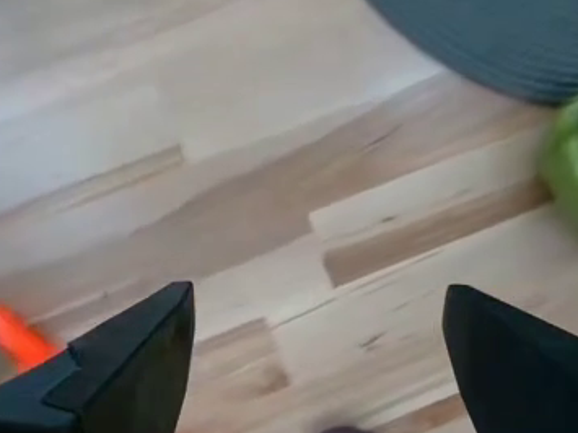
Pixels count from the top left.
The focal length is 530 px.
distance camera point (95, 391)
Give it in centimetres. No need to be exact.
~6 centimetres
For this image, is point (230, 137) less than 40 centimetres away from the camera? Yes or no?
yes
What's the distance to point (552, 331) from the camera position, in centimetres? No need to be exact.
~8 centimetres
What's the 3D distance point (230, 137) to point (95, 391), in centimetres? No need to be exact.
~21 centimetres
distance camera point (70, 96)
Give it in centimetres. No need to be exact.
~25 centimetres
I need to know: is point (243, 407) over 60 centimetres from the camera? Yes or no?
no
